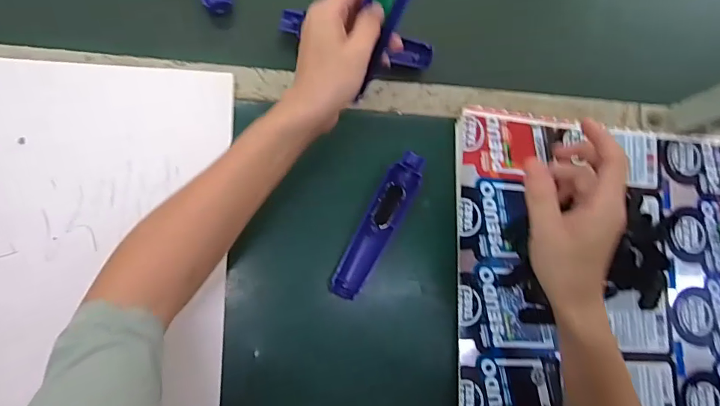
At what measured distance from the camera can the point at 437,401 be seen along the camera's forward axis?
0.47 meters

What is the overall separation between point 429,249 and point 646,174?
28.7 centimetres

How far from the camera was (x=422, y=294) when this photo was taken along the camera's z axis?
489 mm

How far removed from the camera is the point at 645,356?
1.686 feet

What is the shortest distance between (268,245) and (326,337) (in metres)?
0.12

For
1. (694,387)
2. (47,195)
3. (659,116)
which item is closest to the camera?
(47,195)

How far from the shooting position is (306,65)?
0.38 m

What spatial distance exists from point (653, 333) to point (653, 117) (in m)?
0.26

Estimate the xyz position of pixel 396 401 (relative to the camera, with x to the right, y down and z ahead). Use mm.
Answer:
(38, 207, 474)

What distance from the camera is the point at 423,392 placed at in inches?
18.64

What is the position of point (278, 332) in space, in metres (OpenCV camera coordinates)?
(-0.086, 0.136, 0.472)

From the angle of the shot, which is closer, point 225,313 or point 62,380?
point 62,380

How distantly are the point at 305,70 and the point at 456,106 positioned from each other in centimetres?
22.0

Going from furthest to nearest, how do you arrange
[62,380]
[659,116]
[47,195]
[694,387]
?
[659,116], [694,387], [47,195], [62,380]

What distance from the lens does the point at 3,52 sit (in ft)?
1.51

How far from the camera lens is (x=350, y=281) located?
469 millimetres

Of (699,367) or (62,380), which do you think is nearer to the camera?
(62,380)

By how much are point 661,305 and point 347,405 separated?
37.8 centimetres

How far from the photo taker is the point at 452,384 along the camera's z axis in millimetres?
470

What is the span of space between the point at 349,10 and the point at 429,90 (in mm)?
167

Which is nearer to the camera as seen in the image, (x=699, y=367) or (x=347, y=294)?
(x=347, y=294)

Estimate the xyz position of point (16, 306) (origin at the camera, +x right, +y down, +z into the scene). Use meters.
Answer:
(-0.324, 0.098, 0.426)

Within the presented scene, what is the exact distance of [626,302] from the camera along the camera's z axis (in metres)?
0.52
